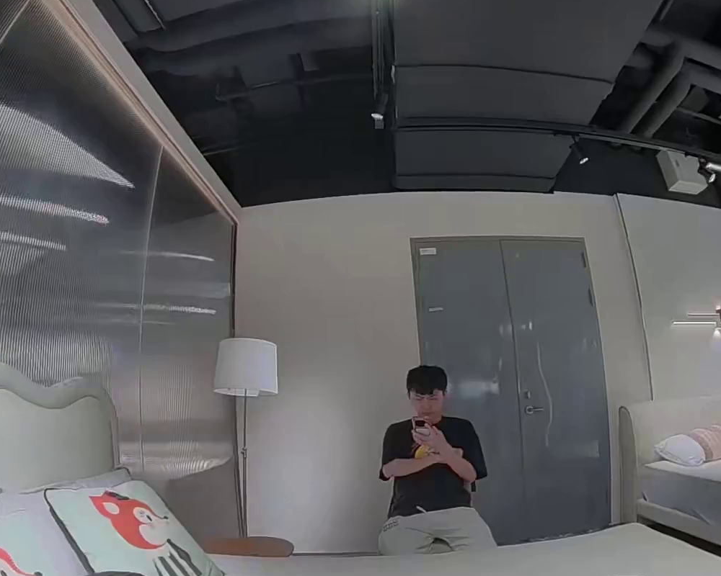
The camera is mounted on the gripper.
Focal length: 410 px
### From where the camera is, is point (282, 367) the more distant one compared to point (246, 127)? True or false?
false

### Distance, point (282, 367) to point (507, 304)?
about 6 ft

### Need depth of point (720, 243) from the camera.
about 10 ft

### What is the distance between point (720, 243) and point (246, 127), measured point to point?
about 16 ft

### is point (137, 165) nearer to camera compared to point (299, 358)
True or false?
true

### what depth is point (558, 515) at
about 8 ft

